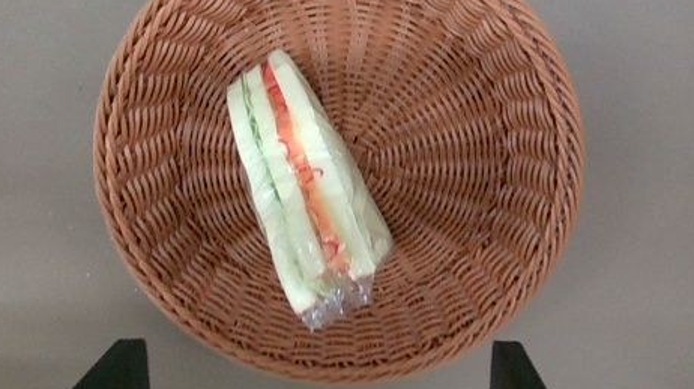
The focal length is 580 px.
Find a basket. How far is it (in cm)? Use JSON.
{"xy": [484, 140], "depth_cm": 38.3}
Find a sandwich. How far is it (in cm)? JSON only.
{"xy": [305, 177], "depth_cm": 31.0}
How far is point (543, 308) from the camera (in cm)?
44.0
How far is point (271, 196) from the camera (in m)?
0.313
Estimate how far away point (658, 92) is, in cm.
39.0
